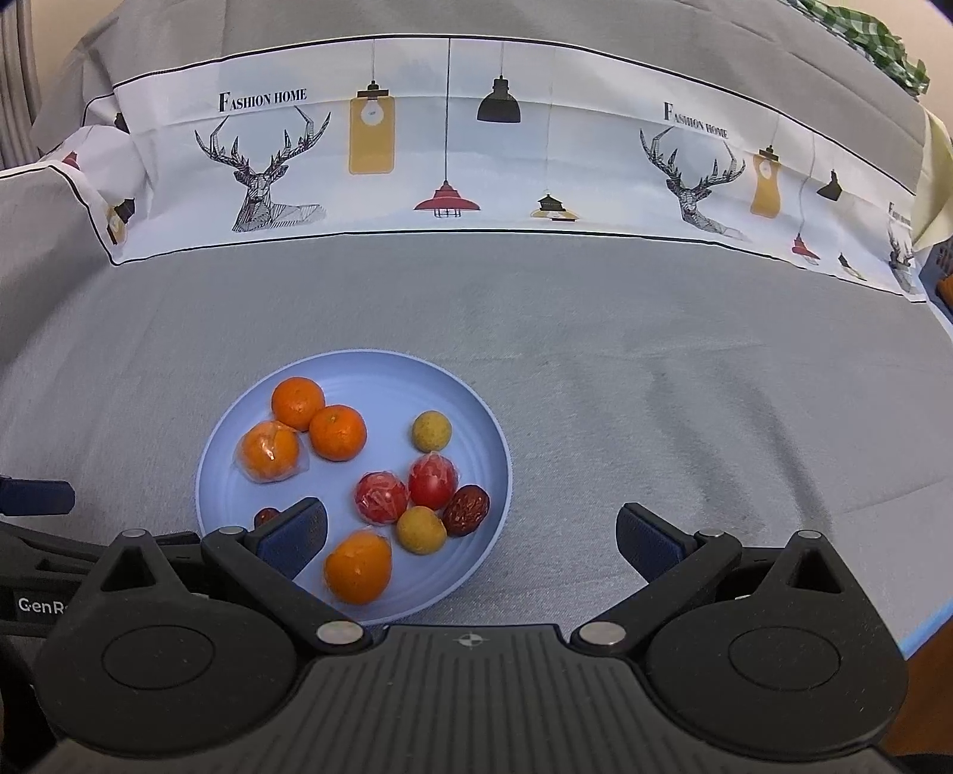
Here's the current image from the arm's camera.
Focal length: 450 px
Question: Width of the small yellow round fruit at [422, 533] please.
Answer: Approx. 2.8 centimetres.

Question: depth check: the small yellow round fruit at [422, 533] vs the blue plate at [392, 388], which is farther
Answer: The blue plate.

